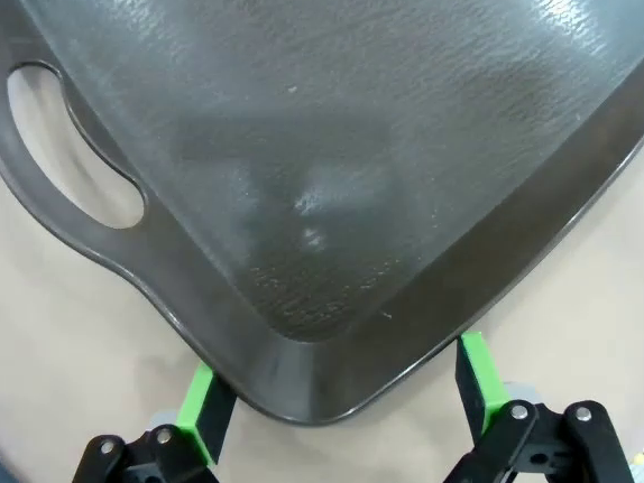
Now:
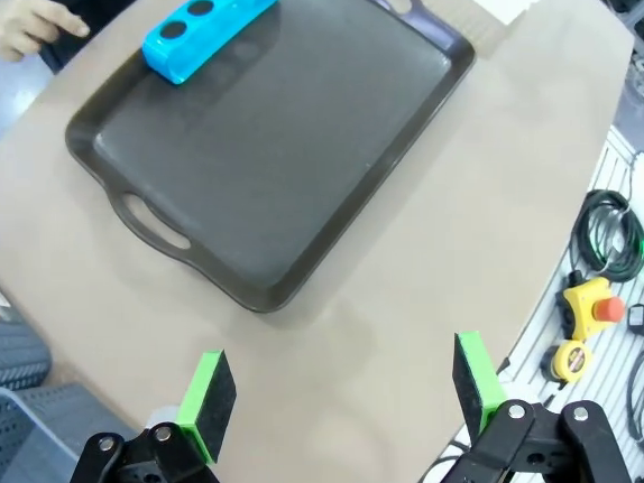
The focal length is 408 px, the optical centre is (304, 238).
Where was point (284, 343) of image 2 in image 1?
[314, 444]
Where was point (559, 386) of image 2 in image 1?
hidden
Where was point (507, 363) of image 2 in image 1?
hidden
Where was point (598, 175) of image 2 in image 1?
out of view
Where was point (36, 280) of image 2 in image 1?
out of view
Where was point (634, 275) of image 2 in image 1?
out of view
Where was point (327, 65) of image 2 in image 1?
out of view
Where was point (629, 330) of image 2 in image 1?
out of view
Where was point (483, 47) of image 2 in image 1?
out of view
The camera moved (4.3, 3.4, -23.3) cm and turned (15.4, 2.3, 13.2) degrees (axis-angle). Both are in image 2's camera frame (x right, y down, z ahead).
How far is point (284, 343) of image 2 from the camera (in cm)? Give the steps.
In image 1: (314, 444)
Lens distortion: too large to triangulate
Depth by eye: about 37.2 cm
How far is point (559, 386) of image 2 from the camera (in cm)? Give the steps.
In image 1: hidden, so can't triangulate
Depth by eye: about 50.6 cm
